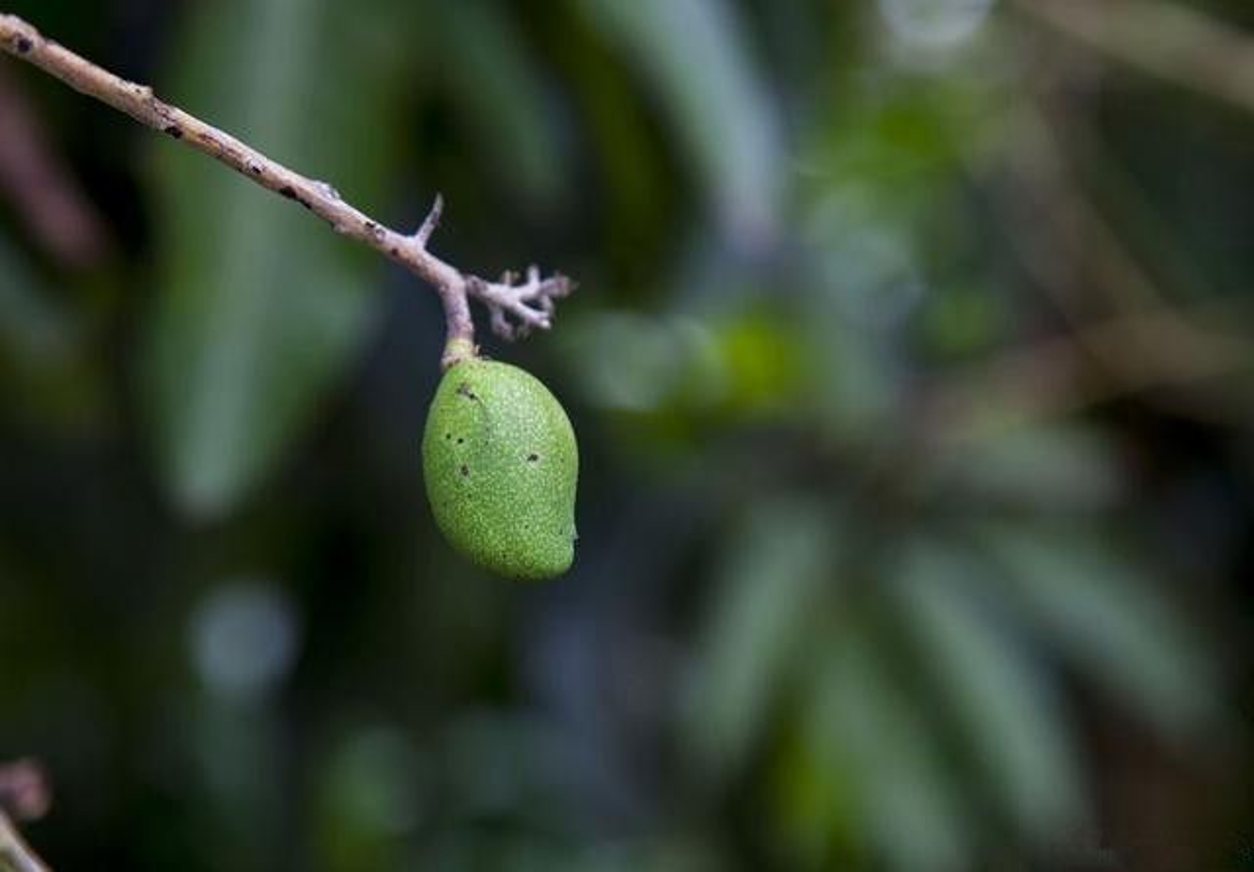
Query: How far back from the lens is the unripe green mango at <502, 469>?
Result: approximately 56.1 cm
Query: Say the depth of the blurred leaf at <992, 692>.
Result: approximately 117.0 cm
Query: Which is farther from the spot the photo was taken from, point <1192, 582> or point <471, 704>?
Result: point <1192, 582>
